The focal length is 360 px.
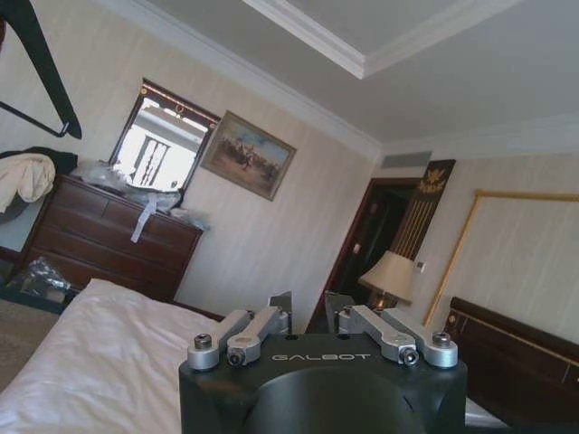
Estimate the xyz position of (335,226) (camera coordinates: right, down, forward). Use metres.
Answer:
(0.496, 0.056, 4.061)

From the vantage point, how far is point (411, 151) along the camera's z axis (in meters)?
3.631

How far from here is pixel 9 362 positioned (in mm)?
1783

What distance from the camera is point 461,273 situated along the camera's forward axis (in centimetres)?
251.9

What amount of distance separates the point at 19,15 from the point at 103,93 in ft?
10.292

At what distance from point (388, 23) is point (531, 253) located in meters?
1.697

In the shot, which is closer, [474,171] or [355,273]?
[474,171]

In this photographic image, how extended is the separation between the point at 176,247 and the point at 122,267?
44.9cm

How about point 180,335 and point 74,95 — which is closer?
point 180,335

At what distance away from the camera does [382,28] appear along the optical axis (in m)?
2.363

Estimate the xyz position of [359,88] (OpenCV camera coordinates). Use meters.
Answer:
(0.584, -1.148, 3.054)

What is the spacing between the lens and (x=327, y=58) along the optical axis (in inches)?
110.20

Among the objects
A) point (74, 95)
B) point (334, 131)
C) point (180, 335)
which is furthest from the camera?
point (334, 131)

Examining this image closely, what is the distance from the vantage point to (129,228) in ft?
9.389

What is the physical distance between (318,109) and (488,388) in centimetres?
294.2

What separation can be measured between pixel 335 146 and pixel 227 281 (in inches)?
73.59

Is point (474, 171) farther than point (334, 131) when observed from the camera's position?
No

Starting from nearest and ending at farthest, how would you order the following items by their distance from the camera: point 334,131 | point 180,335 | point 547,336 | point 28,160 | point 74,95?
point 180,335 < point 547,336 < point 28,160 < point 74,95 < point 334,131

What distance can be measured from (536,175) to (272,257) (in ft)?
8.077

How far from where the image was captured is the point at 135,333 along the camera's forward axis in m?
1.198

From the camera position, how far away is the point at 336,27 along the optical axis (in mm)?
2559

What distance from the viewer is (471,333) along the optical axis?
7.255 feet

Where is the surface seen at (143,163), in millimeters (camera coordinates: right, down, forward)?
(-1354, -534, 3243)
